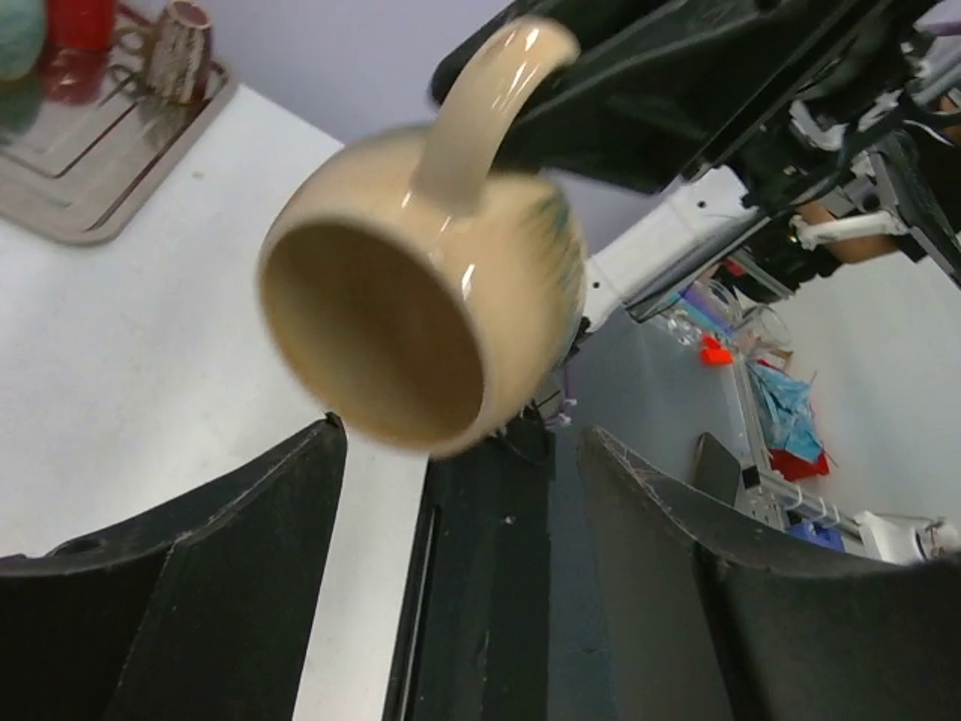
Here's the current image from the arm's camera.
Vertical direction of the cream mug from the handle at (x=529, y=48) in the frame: down
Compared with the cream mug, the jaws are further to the right in the image.
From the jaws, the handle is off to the right as seen in the photo.
